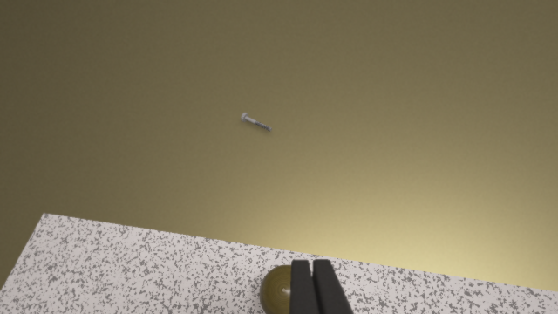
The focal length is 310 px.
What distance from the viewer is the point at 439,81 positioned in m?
0.240

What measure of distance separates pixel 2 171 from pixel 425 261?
0.312m

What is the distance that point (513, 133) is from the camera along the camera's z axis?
211 mm

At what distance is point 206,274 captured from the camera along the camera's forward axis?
0.188 metres

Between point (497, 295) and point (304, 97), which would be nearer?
point (497, 295)

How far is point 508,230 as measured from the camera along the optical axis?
0.181m

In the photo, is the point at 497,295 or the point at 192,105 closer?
the point at 497,295

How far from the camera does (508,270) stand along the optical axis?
0.171m

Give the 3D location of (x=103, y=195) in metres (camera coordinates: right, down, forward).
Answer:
(-0.126, 0.028, 0.223)

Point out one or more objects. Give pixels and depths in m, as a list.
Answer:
- bolt (247, 118): 0.237 m
- ball (276, 290): 0.152 m

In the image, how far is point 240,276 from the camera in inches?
7.29

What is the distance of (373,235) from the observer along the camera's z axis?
0.618 feet

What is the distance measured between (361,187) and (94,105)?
0.232 meters

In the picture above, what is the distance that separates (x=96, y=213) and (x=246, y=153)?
112 mm

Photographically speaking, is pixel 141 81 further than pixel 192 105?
Yes

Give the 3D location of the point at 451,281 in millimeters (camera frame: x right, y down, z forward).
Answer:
(95, 68, 171)

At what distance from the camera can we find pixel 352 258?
0.183 m

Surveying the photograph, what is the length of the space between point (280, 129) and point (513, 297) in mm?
170
